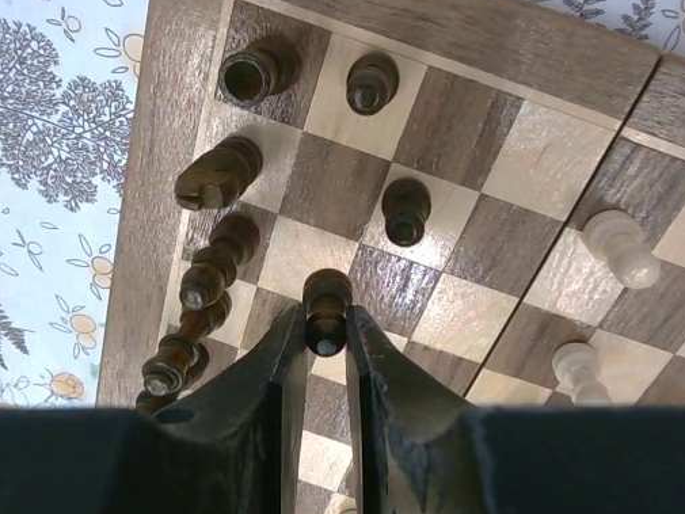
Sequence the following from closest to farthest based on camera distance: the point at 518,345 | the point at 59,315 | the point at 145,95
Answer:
the point at 145,95, the point at 518,345, the point at 59,315

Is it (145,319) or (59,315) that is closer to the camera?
(145,319)

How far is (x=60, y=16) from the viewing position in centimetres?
18.3

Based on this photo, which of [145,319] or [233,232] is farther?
[145,319]

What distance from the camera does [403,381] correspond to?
0.090 metres

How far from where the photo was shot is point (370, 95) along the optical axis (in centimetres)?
13.4

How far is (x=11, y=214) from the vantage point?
22.4 centimetres

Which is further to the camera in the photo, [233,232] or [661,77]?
[233,232]

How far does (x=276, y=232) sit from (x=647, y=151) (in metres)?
0.118

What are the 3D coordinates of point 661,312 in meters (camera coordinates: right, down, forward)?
(0.108, 0.019, 0.181)

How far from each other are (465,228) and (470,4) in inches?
2.64

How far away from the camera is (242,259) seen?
17.5 centimetres

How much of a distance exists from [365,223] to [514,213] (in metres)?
0.048

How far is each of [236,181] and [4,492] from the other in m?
0.123

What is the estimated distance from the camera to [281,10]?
5.96 inches

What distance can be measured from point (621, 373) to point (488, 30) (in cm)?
13.0

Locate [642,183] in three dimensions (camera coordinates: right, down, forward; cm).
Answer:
(9.1, -2.2, 16.2)

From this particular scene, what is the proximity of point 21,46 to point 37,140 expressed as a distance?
0.035 meters

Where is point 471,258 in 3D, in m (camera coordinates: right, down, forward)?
(0.043, 0.000, 0.179)

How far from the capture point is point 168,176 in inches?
7.10

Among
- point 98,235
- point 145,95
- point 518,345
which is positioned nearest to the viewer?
point 145,95

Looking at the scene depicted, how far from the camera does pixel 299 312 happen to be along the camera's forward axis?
13.9 cm

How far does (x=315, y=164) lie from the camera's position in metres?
0.171
